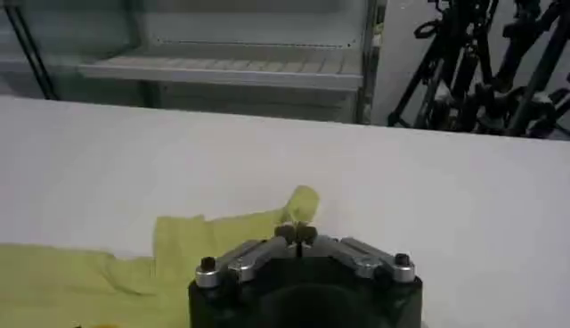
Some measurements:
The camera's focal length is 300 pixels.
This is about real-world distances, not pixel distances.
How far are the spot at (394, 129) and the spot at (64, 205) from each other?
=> approx. 13.8 in
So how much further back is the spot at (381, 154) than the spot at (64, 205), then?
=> approx. 2.5 in
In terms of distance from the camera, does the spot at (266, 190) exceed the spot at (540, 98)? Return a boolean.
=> false
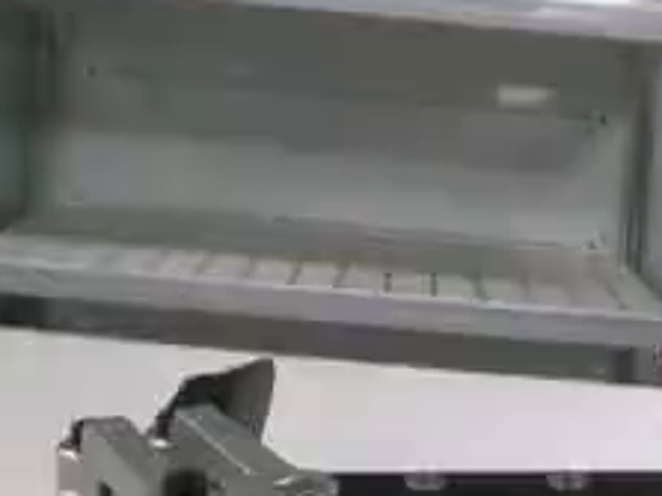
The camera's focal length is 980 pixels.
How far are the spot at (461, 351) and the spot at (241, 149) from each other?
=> approx. 17.7 in
